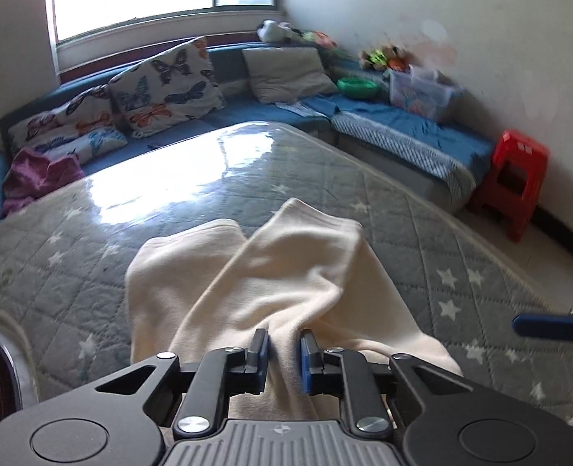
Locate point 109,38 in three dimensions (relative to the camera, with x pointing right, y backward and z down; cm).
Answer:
(-131.5, -169.1, -152.1)

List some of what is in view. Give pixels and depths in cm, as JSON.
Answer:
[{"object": "purple cloth", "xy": [38, 178], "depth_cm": 96.1}, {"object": "red stool", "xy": [513, 178], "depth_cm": 136.8}, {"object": "grey star-quilted table", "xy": [76, 261], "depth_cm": 27.3}, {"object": "cream garment", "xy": [282, 269], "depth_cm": 23.2}]

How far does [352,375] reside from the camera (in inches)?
3.23

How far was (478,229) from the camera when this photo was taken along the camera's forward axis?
1432 mm

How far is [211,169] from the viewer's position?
0.414 meters

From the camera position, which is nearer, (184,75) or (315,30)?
(184,75)

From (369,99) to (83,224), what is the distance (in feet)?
6.294

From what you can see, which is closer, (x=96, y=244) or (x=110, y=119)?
(x=96, y=244)

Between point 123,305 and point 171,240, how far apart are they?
0.236ft

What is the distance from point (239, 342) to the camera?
167mm

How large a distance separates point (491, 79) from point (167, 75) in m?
1.896

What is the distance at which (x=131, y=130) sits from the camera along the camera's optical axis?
1.440 m

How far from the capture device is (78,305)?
0.230 m

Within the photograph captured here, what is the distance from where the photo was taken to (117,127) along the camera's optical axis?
1420 millimetres

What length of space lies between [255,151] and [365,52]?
6.670ft

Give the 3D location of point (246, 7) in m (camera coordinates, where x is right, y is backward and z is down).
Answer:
(-0.360, -2.292, -2.136)

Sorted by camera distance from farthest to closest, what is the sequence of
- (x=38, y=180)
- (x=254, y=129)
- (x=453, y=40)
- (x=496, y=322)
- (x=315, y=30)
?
1. (x=315, y=30)
2. (x=453, y=40)
3. (x=38, y=180)
4. (x=254, y=129)
5. (x=496, y=322)

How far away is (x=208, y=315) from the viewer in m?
0.183
